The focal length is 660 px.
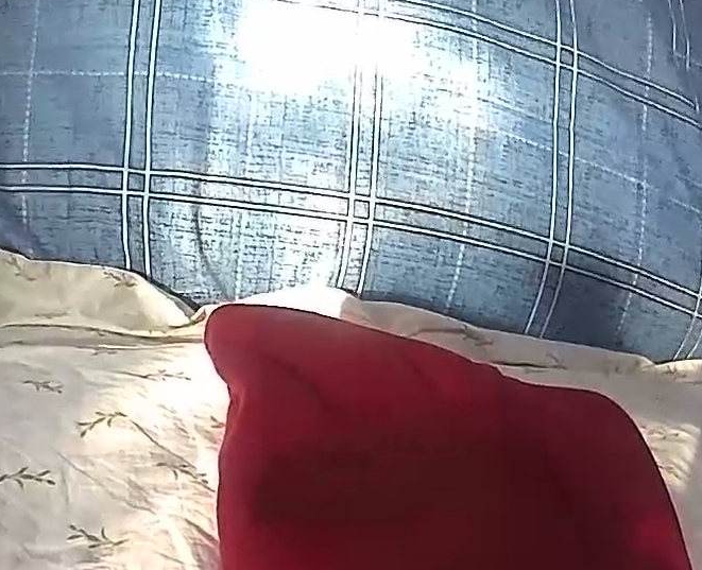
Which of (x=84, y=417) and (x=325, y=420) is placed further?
(x=84, y=417)

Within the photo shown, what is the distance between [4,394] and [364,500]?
0.218 meters

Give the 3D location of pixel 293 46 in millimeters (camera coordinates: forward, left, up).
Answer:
(437, 31, 166)

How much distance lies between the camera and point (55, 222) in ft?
1.334

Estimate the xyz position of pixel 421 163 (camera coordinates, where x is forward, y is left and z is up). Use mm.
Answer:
(462, -51, 86)

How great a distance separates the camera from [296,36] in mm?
437

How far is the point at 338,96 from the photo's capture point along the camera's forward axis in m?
0.448

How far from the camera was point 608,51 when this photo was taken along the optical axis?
481mm

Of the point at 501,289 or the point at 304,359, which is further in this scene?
the point at 501,289

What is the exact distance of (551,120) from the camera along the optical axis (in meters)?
0.484

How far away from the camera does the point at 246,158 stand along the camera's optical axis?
43.4 cm

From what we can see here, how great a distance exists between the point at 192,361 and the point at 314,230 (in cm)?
13.5

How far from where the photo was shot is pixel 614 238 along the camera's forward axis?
50.0cm

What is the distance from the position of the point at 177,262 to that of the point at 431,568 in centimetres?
30.7

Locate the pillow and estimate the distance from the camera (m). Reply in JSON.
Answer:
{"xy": [43, 102], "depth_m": 0.399}

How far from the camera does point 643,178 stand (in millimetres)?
498

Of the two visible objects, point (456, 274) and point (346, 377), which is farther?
point (456, 274)

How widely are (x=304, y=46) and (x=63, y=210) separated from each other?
0.650 feet
